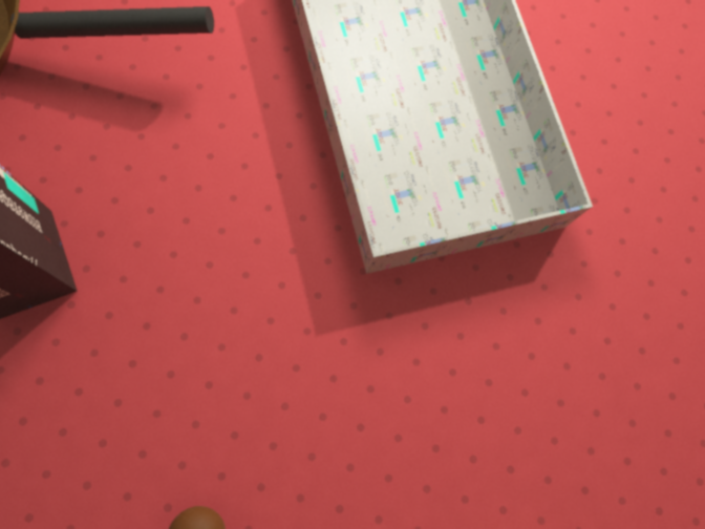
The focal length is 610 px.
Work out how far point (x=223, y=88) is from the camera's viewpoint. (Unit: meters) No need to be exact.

0.57

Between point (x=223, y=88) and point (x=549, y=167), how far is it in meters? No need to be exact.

0.31

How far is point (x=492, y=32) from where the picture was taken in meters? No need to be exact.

0.61

